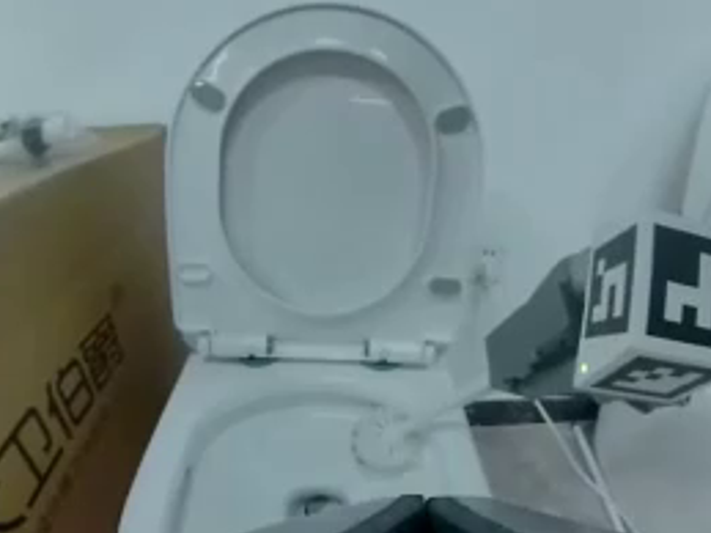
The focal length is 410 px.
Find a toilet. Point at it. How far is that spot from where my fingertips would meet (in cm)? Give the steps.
Where the fingertips would meet: pixel (441, 484), depth ≈ 11.0 cm
Toilet: pixel (328, 144), depth ≈ 44.8 cm
Forward = object depth − fingertip depth = 44.8 − 11.0 = 33.8 cm
Right of the fingertips ≈ -10.3 cm
Down from the fingertips ≈ -22.2 cm
Total distance = √(forward² + right² + down²) = √(33.8² + (-10.3)² + (-22.2)²) = 41.7 cm
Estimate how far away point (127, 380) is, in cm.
51.1
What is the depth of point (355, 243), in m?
0.494
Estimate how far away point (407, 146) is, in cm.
46.2
